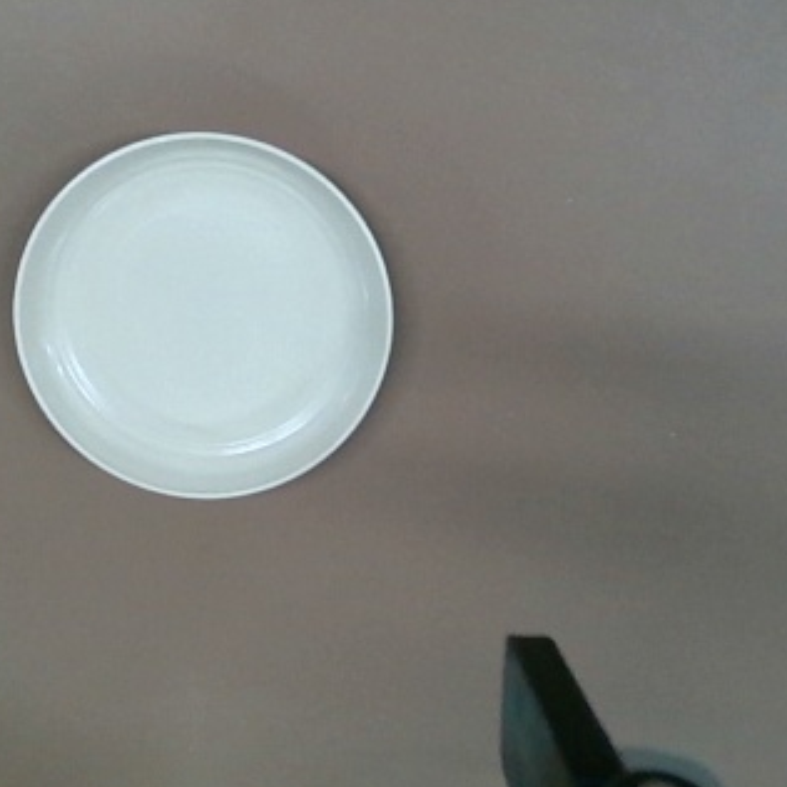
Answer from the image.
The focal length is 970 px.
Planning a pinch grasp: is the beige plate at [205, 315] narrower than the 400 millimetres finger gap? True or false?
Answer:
True
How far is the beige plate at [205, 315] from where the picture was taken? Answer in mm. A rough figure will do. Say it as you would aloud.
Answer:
Five hundred twenty-five millimetres
